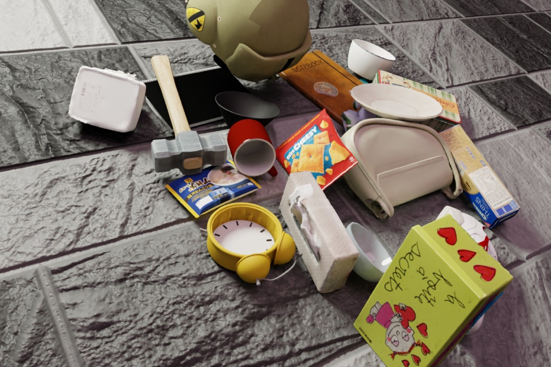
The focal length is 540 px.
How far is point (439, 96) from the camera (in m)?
1.22
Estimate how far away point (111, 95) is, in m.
0.92
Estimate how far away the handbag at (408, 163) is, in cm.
103.9
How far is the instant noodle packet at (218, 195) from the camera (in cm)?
90.6
